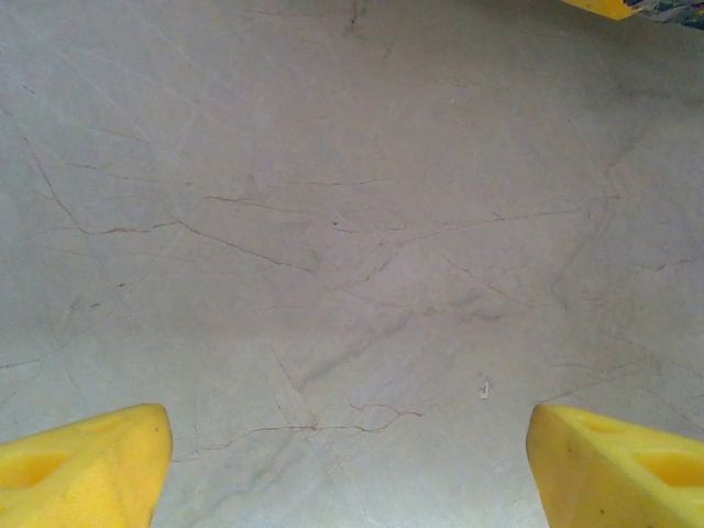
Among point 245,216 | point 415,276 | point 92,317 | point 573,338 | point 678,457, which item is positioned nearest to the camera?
point 678,457

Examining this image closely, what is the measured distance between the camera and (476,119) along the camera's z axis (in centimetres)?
24.5

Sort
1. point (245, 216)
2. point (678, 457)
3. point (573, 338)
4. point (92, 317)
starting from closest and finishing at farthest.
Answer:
point (678, 457), point (92, 317), point (245, 216), point (573, 338)

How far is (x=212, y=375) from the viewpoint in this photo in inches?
6.78

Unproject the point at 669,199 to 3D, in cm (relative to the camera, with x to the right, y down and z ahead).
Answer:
(22.1, -4.5, 29.1)

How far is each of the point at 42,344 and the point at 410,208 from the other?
16.7cm

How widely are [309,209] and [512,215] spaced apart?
117 millimetres

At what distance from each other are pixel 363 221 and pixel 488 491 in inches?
5.59

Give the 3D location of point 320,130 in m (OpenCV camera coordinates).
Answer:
(-0.012, -0.066, 0.209)

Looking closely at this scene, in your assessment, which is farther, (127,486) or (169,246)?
(169,246)

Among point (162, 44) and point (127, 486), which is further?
point (162, 44)

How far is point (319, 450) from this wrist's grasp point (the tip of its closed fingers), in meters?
0.10

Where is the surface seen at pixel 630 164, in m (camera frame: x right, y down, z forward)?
(0.190, -0.067, 0.285)

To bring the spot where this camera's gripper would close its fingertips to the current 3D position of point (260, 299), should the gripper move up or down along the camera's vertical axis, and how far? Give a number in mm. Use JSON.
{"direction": "up", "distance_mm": 21}

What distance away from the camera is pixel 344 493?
0.18 metres

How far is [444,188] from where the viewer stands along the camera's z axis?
22.8cm

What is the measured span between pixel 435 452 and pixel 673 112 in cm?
30.1

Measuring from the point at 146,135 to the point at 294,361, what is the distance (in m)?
0.11

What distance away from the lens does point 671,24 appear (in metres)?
0.33

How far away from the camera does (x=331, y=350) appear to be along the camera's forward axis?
0.19 meters

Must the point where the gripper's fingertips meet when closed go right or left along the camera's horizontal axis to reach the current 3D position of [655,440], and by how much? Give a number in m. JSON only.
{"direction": "right", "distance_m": 0.052}

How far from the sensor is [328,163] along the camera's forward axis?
20.8 centimetres

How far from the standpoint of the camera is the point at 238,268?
18.4 centimetres

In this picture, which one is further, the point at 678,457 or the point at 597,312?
the point at 597,312

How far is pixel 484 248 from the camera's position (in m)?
0.23

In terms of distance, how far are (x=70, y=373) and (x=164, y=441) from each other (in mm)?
90

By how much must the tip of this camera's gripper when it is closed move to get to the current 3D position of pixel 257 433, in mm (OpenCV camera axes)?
(-36, 33, 81)
